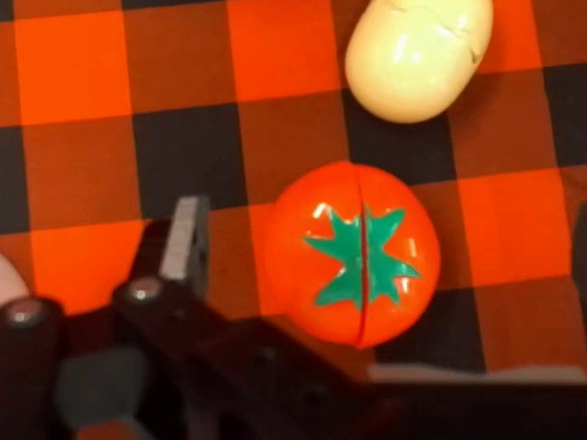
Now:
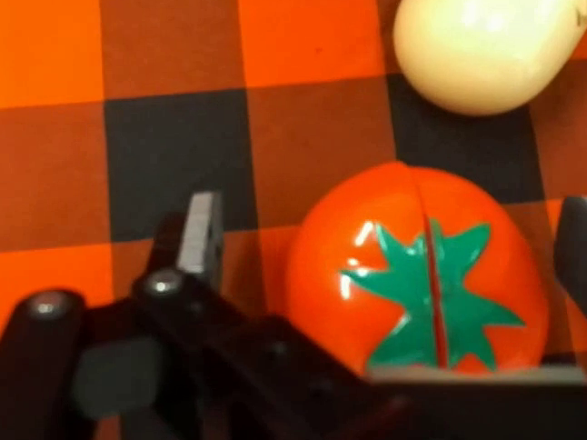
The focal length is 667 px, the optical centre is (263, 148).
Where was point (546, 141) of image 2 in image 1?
[459, 136]
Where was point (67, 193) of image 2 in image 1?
[109, 184]
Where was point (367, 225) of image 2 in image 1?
[321, 205]
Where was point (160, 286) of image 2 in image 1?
on the gripper
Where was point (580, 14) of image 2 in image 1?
[474, 54]
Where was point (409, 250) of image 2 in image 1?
[348, 224]
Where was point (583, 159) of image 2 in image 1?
[486, 149]
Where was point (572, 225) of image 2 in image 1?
on the gripper
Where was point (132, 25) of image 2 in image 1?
[150, 56]
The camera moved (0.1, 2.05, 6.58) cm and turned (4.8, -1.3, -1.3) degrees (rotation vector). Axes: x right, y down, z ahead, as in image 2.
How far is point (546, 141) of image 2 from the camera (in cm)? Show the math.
Same point in image 1: (459, 136)
Lens distortion: small
With the camera's turn undone = (459, 136) rotated by (-4.8, 1.3, 1.3) degrees = (476, 197)
Disparity in x = 476 − 546 = -70 px
Pixels from centre = 476 − 263 = 213 px
Depth = (focal length × move right − pixels from centre × move ahead) / disparity = (667 × 0.1 − 213 × 6.58) / (-70) = (66.7 − 1401.54) / (-70) = -1334.84 / (-70) = 19.1 cm
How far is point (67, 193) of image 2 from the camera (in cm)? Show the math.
Same point in image 1: (109, 184)
Lens distortion: small
With the camera's turn undone = (109, 184) rotated by (-4.8, 1.3, 1.3) degrees = (122, 237)
Disparity in x = 122 − 67 = 55 px
Pixels from centre = 122 − 263 = -141 px
Depth = (focal length × move right − pixels from centre × move ahead) / disparity = (667 × 0.1 − (-141) × 6.58) / 55 = (66.7 − (-927.78)) / 55 = 994.48 / 55 = 18.1 cm
